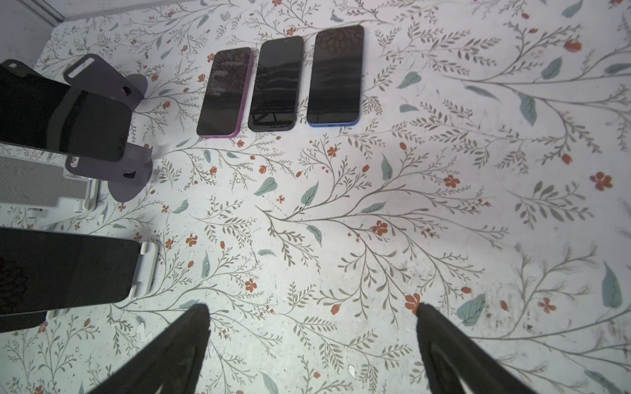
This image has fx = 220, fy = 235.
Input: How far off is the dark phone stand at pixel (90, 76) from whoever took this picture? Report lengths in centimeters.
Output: The camera is 33.3cm from the dark phone stand at pixel (90, 76).
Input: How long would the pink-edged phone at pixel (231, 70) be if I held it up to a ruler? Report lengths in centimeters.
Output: Approximately 14.6cm.
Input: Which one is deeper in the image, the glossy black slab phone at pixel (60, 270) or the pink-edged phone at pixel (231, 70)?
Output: The pink-edged phone is the more distant one.
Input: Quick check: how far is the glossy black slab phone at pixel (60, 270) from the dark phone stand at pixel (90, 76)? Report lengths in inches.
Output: Close to 10.8in.
